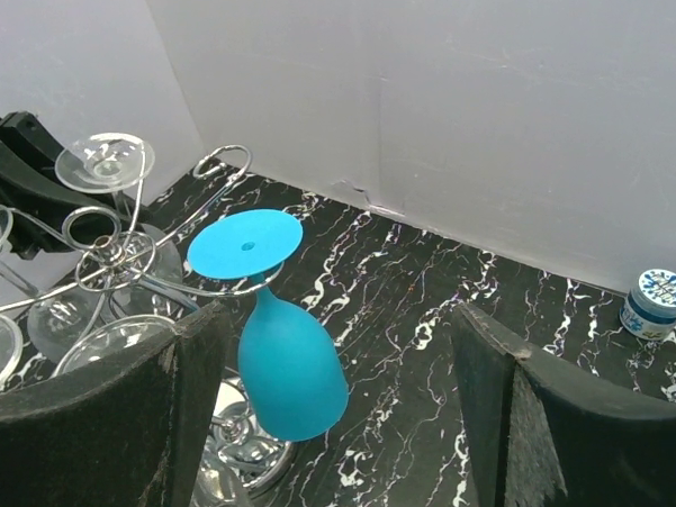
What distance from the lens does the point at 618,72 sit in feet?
1.605

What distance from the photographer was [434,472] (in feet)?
1.724

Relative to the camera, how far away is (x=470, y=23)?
1.779 feet

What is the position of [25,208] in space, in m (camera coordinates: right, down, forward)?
(-0.236, -0.034, 0.379)

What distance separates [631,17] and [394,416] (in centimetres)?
48.9

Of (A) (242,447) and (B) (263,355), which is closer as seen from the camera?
(B) (263,355)

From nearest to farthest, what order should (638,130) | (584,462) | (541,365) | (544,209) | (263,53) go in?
(584,462)
(541,365)
(638,130)
(544,209)
(263,53)

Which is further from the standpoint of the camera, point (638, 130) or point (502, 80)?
point (502, 80)

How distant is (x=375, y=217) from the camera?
2.657 feet

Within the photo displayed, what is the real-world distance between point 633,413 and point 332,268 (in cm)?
68.8

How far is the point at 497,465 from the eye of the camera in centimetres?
9.9

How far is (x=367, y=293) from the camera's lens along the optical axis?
0.703m

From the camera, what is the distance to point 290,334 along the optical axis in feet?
1.197

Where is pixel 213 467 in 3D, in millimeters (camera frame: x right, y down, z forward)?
(-134, 231, 532)

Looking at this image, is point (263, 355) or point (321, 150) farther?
point (321, 150)

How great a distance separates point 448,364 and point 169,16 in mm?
684

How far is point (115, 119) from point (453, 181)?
1.822ft

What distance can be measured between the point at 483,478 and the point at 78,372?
0.293 ft

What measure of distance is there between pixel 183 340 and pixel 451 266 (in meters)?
0.638

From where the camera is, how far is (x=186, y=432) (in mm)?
113

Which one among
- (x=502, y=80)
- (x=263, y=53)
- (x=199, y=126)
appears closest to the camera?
(x=502, y=80)

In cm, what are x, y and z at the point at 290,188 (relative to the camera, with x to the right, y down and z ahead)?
(-8.4, -11.8, 88.9)

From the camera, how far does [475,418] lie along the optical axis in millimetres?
117
